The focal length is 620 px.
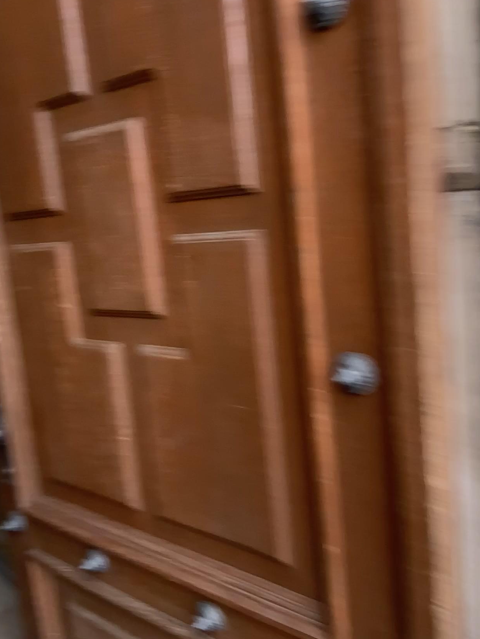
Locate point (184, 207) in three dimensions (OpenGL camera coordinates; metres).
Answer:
(-0.10, 0.20, -1.12)

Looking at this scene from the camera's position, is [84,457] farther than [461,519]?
Yes

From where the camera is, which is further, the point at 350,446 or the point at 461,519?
the point at 350,446

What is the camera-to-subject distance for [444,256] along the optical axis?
822 millimetres

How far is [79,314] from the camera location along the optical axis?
1.38 metres

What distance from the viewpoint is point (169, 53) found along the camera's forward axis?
3.46 feet

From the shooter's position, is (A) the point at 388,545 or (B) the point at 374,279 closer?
(B) the point at 374,279

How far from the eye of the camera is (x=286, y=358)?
1.03 m

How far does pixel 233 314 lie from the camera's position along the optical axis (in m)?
1.07

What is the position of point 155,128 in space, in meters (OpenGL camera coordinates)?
(-0.15, 0.34, -1.12)

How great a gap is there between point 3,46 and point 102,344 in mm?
681

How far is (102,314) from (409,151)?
790 mm

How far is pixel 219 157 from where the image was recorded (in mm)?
1025

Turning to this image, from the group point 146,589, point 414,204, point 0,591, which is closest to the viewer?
point 414,204

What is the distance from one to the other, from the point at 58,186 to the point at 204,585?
2.87ft

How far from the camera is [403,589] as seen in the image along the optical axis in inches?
37.0

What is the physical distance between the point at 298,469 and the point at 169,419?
30 cm

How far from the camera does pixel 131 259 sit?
1.23 meters

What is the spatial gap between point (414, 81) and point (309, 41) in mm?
188

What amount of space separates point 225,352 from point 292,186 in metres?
0.33

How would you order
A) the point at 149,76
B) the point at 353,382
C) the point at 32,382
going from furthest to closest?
the point at 32,382 → the point at 149,76 → the point at 353,382

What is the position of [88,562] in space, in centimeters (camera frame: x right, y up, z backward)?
(-37, -59, -154)

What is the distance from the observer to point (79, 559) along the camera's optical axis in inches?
62.1
